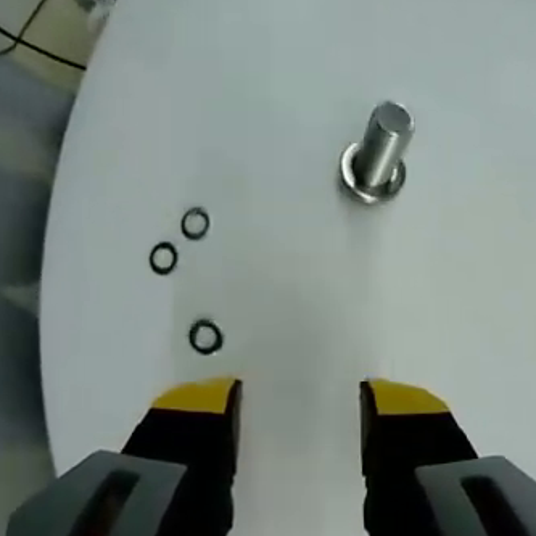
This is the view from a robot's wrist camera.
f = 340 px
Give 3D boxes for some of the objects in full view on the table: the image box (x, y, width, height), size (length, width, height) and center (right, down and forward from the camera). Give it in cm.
1. silver metal bolt: [340, 101, 75, 103], [3.5, 2.4, 6.5], [5.1, -4.8, 15.0] cm

